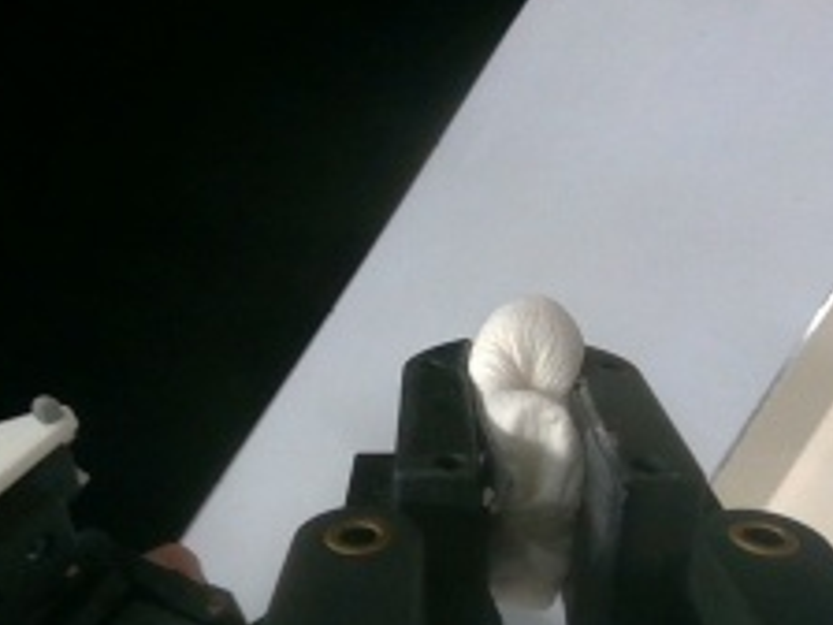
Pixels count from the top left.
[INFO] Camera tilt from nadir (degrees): 61°
